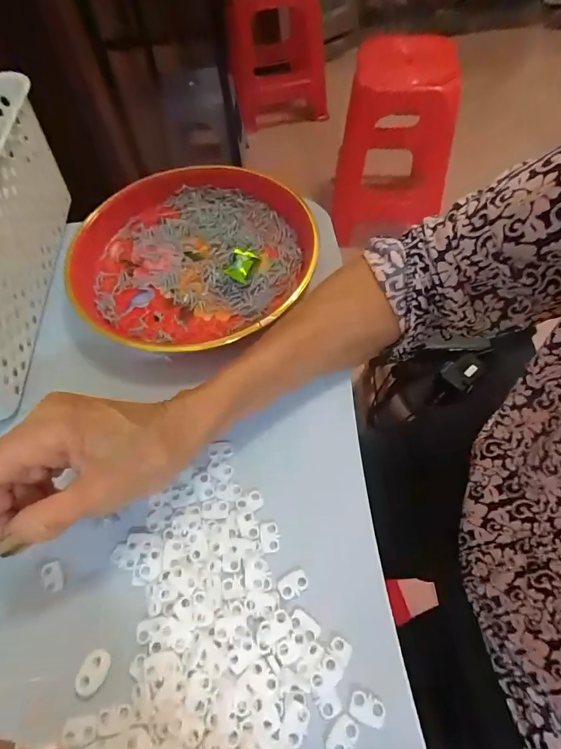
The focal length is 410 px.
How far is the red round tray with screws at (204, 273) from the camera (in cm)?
37.8
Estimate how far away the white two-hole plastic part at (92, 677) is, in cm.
23.1
